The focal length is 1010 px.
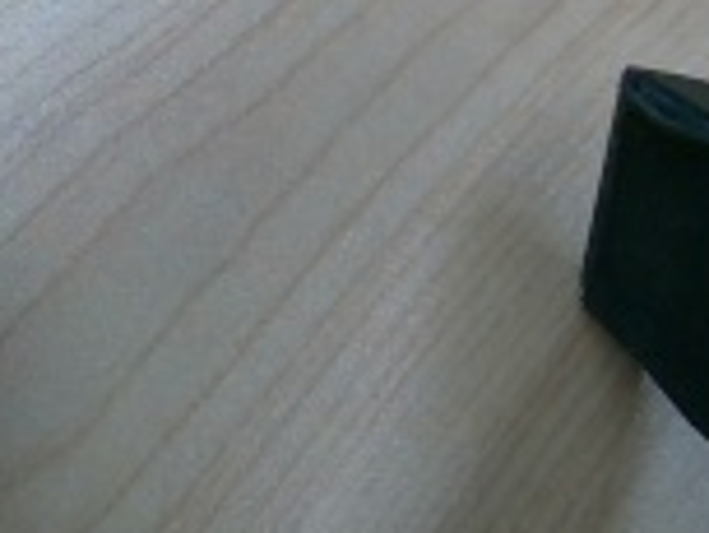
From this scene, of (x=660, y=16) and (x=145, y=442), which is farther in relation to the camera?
(x=660, y=16)

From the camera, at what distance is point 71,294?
0.096 meters

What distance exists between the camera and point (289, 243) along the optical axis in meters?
0.103

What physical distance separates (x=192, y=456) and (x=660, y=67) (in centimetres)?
6.7

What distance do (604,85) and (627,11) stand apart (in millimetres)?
11

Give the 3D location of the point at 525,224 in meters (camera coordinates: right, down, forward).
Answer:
(0.017, -0.005, 0.109)

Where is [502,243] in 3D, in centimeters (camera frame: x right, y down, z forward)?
(1.4, -0.3, 10.8)

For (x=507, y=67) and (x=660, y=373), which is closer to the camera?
(x=660, y=373)

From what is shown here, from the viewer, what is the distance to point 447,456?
3.91 inches

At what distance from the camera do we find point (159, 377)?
96mm

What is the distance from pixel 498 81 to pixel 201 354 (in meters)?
0.045

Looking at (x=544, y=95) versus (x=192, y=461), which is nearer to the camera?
(x=192, y=461)

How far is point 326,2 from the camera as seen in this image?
0.371 ft

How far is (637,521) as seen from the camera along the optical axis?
101 millimetres

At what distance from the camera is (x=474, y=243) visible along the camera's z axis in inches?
4.22

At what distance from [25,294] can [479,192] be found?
48 mm

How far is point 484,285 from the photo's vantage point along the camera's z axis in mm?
106

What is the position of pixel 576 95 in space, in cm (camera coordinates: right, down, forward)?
(2.3, -1.9, 11.5)

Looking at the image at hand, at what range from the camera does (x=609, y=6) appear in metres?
0.120

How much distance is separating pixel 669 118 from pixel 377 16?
4.0 cm

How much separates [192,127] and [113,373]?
27 millimetres
